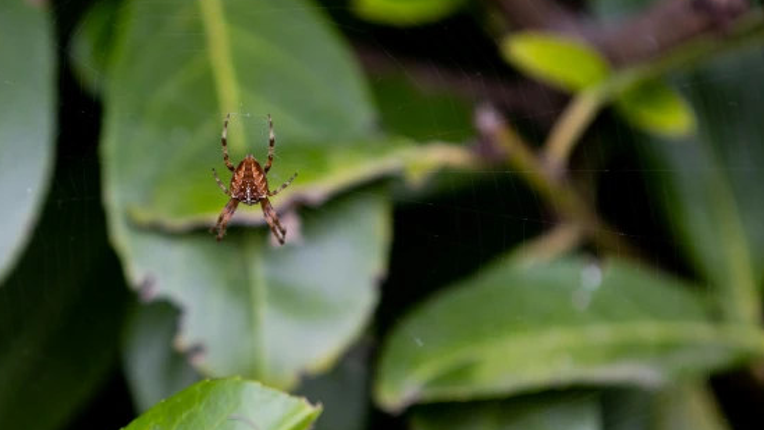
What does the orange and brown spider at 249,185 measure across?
0.018 m

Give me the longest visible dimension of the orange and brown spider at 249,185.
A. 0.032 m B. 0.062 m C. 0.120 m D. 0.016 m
A

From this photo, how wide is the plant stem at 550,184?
0.005 m

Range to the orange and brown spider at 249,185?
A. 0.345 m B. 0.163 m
A

